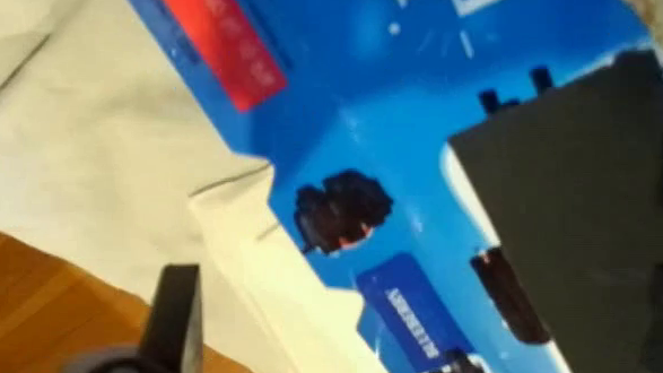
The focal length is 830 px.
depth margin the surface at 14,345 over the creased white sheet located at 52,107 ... 125cm
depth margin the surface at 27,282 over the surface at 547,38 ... 123cm
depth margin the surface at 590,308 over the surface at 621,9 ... 3cm
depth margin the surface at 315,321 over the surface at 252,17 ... 10cm
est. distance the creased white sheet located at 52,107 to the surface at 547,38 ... 15cm
